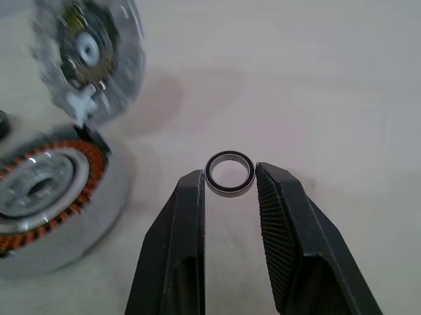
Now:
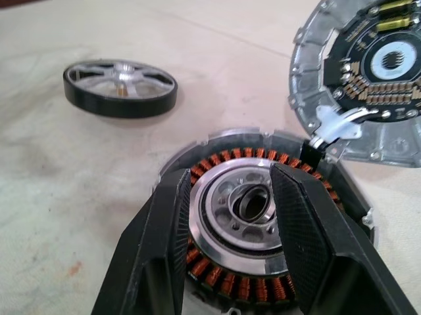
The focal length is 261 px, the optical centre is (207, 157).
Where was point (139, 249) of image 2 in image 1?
on the gripper
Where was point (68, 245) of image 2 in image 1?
out of view
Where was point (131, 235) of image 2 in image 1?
on the gripper
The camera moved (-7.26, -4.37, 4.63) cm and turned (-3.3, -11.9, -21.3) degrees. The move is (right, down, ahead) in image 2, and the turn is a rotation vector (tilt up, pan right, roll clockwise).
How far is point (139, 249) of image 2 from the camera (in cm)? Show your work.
Match in image 1: it moves with the camera, so can't triangulate
Estimated depth ~ 6.1 cm
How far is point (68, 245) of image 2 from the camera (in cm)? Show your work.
Match in image 1: out of view, so can't triangulate
Estimated depth ~ 12.4 cm
